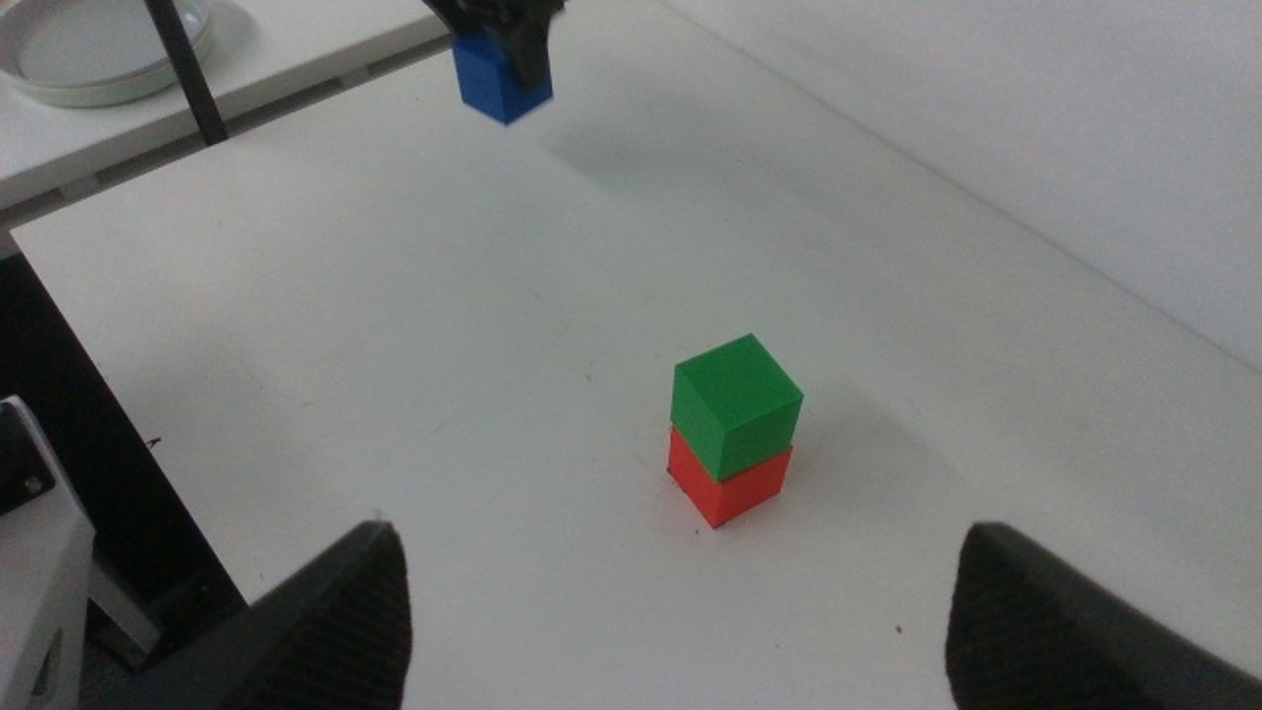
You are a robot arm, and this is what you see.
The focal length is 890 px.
1. If the green cube at pixel (738,397) were pushed sideways until it fit snugly against the blue cube at pixel (493,91), which way would it travel in the photo, right or left? Format: JSON
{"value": "left"}
2. Reading the photo row by row from the top, which of the blue cube at pixel (493,91) or the green cube at pixel (738,397) would you reach first? Format: JSON
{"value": "the blue cube"}
3. Tallying items from right to left across the image, does the blue cube at pixel (493,91) get tallied before the green cube at pixel (738,397)? Format: JSON
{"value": "no"}
4. Of left or right, which half of the picture lacks the part of the white dish at pixel (85,60)? Format: JSON
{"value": "right"}
5. A scanner reads this picture one horizontal line at a time, beginning with the bottom line. Which of the green cube at pixel (738,397) or the blue cube at pixel (493,91) does it reach first? Format: JSON
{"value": "the green cube"}
